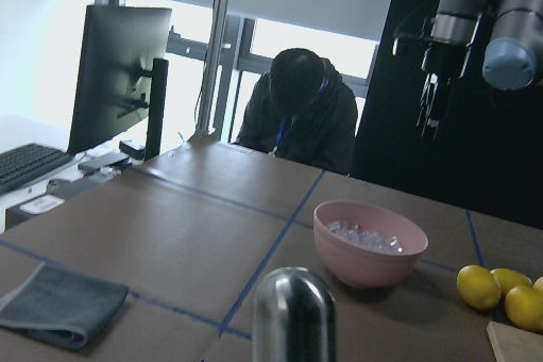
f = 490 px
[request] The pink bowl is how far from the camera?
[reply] 0.770 meters
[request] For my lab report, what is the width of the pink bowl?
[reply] 0.169 meters
